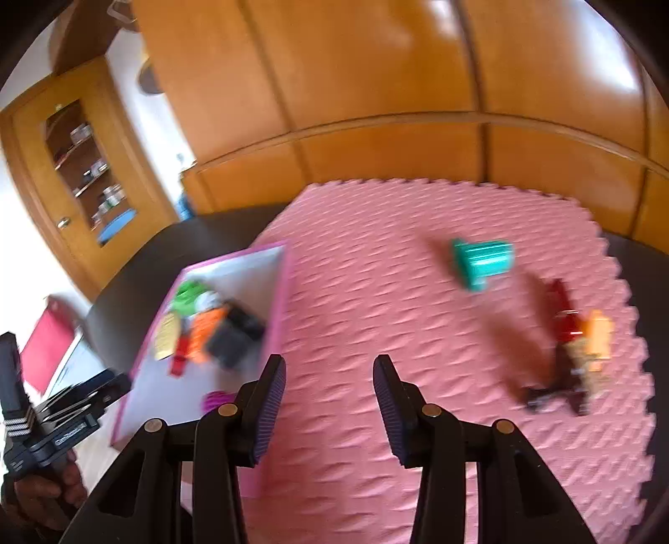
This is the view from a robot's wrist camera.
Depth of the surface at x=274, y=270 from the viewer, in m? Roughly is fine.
0.34 m
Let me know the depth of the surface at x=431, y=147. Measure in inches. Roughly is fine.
15 in
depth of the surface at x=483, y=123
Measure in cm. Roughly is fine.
31 cm
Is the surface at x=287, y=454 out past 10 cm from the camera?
yes
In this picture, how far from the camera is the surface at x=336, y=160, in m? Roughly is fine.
0.49 m
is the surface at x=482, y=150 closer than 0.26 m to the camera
no
